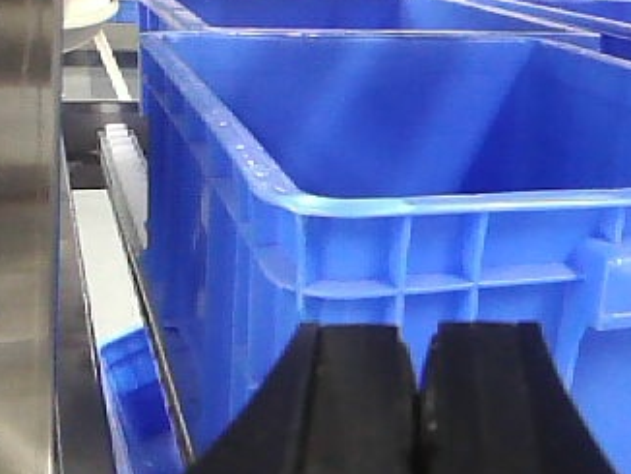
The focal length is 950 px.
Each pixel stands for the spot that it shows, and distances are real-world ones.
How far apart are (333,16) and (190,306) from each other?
62.3 centimetres

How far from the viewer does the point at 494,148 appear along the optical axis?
772 millimetres

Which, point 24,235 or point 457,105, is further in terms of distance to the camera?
point 457,105

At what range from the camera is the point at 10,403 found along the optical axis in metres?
0.321

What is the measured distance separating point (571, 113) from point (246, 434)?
64.0 cm

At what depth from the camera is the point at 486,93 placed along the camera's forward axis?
75.4cm

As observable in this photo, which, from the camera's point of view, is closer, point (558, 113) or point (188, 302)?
point (188, 302)

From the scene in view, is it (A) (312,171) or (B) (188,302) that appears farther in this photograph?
(A) (312,171)

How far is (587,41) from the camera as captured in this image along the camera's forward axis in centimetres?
80.8

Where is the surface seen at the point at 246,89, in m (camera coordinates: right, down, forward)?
(-0.050, -0.106, 0.695)

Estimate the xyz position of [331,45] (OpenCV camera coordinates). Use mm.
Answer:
(12, -142, 707)

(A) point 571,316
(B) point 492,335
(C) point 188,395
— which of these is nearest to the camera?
(B) point 492,335

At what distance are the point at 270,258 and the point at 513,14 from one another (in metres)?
0.680

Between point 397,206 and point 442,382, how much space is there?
0.670 feet

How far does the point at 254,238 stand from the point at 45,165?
0.075 metres

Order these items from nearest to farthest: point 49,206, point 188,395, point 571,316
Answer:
point 49,206
point 571,316
point 188,395

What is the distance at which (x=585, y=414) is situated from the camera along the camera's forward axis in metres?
0.364

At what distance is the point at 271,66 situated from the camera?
695mm

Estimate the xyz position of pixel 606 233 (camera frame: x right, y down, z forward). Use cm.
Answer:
(10.0, -0.1, 32.6)

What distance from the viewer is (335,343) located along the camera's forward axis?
0.109 m

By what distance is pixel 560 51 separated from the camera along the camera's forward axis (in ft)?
2.319

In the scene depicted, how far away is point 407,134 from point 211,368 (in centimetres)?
35.2

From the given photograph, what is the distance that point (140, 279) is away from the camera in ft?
2.093
